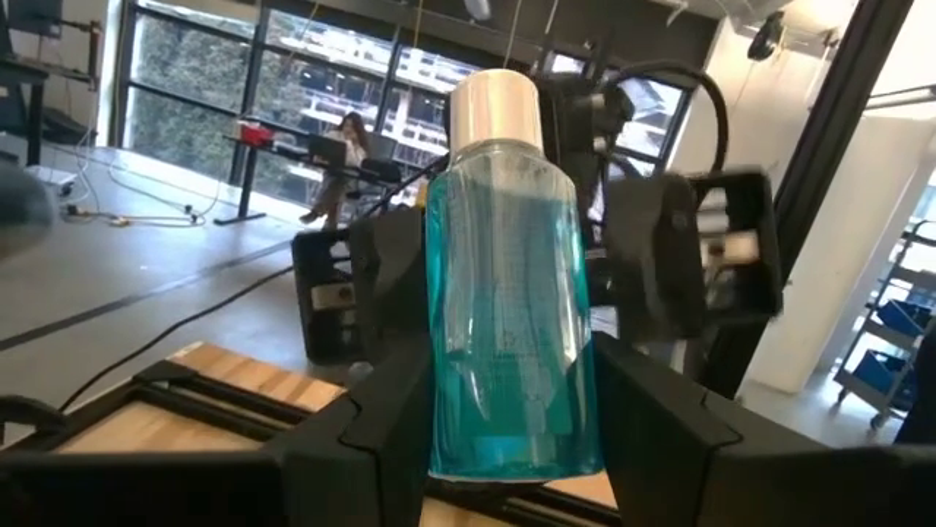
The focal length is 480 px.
[INFO] real length of the bottle: 9.0 centimeters
[INFO] grip width for the bottle: 3.3 centimeters
[INFO] closest between the bottle and the white cap: the bottle
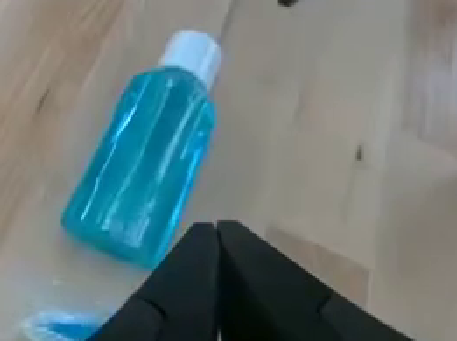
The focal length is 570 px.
[INFO] closest between the bottle and the white cap: the bottle
